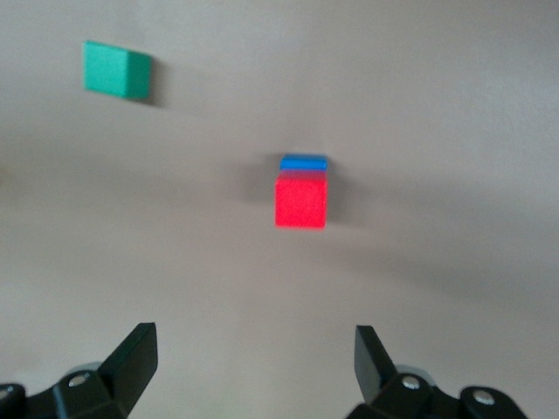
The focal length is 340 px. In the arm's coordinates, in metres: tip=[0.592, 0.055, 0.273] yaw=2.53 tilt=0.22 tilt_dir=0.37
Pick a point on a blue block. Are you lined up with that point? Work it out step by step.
Blue block: at (303, 161)
Going straight down, the gripper lands at: (290, 220)
Offset right in the image ≈ 0.010 m
Offset up in the image ≈ 0.047 m
Image right, in the arm's axes = (cos(yaw), sin(yaw)) = (cos(2.53), sin(2.53)) = (-0.819, 0.574)
Image up, in the arm's axes = (-sin(yaw), cos(yaw)) = (-0.574, -0.819)
Move = offset right * image right + offset up * image up = 0.010 * (-0.819, 0.574) + 0.047 * (-0.574, -0.819) = (-0.035, -0.033) m
Target = tip + move = (0.592, 0.055) + (-0.035, -0.033) = (0.557, 0.022) m
Distance to move = sqrt((-0.035)^2 + (-0.033)^2) = 0.048 m
Lined up (within 0.02 m)? 0.048 >= 0.02, so no
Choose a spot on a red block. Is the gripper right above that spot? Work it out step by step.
Red block: at (301, 201)
Going straight down, the gripper lands at: (290, 220)
Offset right in the image ≈ 0.011 m
Offset up in the image ≈ 0.019 m
Image right, in the arm's axes = (cos(yaw), sin(yaw)) = (cos(2.53), sin(2.53)) = (-0.819, 0.574)
Image up, in the arm's axes = (-sin(yaw), cos(yaw)) = (-0.574, -0.819)
Move = offset right * image right + offset up * image up = 0.011 * (-0.819, 0.574) + 0.019 * (-0.574, -0.819) = (-0.020, -0.009) m
Target = tip + move = (0.592, 0.055) + (-0.020, -0.009) = (0.572, 0.046) m
Distance to move = sqrt((-0.020)^2 + (-0.009)^2) = 0.022 m
Lined up (within 0.02 m)? 0.022 >= 0.02, so no
